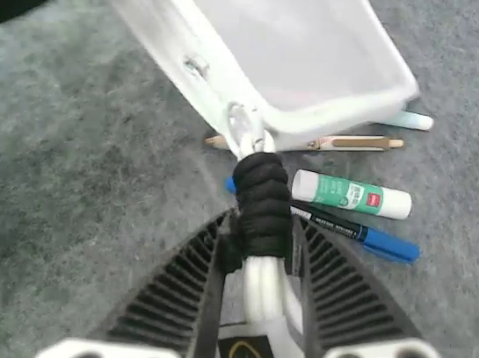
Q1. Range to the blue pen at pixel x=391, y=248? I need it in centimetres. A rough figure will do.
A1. I'd say 27 centimetres.

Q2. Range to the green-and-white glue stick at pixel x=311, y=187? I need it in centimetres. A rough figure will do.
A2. I'd say 26 centimetres.

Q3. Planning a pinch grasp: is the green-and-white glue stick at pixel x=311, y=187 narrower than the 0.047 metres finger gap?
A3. yes

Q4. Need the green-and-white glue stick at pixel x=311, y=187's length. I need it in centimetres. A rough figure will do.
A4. 8 centimetres, roughly.

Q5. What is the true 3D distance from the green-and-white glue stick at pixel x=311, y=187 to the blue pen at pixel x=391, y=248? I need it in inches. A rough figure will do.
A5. Best guess: 3 inches.

